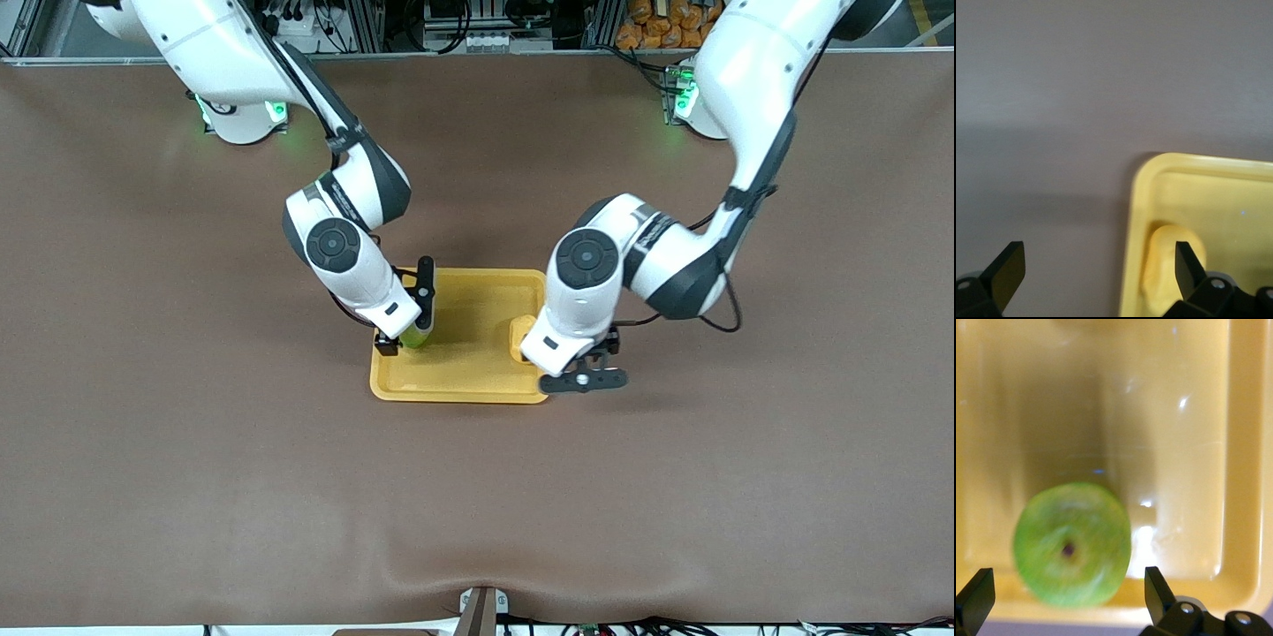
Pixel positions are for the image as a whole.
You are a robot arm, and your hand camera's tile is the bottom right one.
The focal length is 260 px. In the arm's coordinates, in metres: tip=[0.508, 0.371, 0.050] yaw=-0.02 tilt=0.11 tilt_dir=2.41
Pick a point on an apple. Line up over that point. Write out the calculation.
Apple: pixel (1070, 545)
Where the gripper would land: (1069, 571)
Offset right in the picture ≈ 0.005 m
Offset up in the picture ≈ 0.024 m
Picture right, in the arm's axes = (cos(yaw), sin(yaw)) = (cos(-0.02), sin(-0.02)) = (1.000, -0.020)
Picture up, in the arm's axes = (-sin(yaw), cos(yaw)) = (0.020, 1.000)
Move = offset right · picture right + offset up · picture up = 0.005 · (1.000, -0.020) + 0.024 · (0.020, 1.000) = (0.005, 0.024) m
Goal = tip + move = (0.508, 0.371) + (0.005, 0.024) = (0.513, 0.395) m
Length of the move = √(0.005² + 0.024²) = 0.025 m
Lined up already (within 0.02 m)? 0.025 ≥ 0.02, so no
